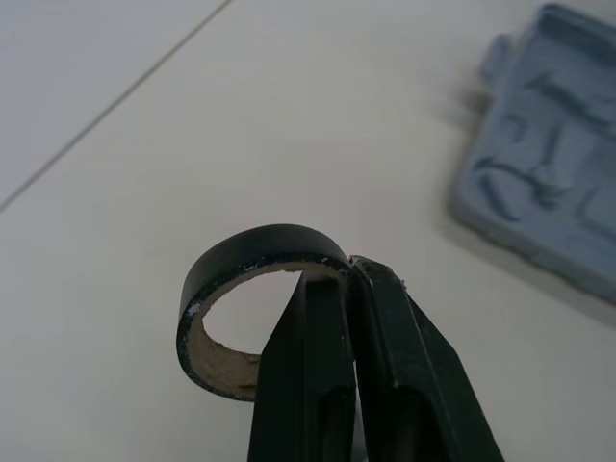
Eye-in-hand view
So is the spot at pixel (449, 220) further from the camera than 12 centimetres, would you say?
yes
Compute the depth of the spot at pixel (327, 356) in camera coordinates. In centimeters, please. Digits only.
6.2
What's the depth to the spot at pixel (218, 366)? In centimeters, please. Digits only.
8.3
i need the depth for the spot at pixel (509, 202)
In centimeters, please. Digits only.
18.4
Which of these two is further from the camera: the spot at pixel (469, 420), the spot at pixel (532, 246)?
spot at pixel (532, 246)
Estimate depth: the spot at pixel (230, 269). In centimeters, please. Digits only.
6.8
